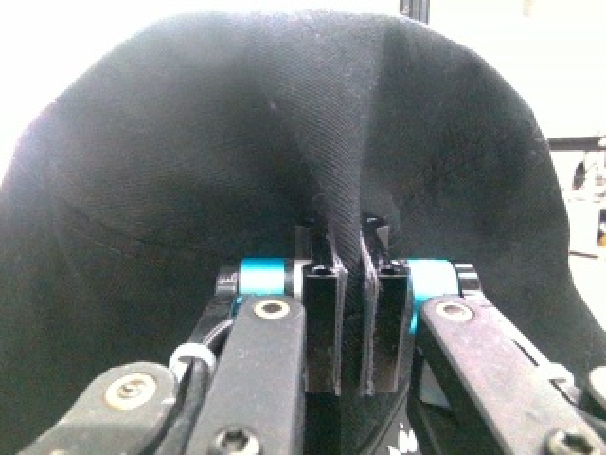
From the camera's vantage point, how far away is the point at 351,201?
0.304 ft

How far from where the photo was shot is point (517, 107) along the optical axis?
0.118 metres

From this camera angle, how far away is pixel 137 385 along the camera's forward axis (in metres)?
0.059

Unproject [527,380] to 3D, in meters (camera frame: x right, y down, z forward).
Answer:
(0.032, 0.021, 0.058)

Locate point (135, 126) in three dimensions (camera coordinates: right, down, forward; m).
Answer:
(-0.039, -0.024, 0.095)

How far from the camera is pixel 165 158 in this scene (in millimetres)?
96

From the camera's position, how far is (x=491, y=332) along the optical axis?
69 mm

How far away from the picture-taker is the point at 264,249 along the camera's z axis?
0.113m

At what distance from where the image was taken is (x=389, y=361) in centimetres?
8.9

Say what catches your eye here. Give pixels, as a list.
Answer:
- hat (275,179)

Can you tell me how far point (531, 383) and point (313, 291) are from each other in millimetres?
41

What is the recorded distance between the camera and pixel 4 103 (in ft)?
4.424
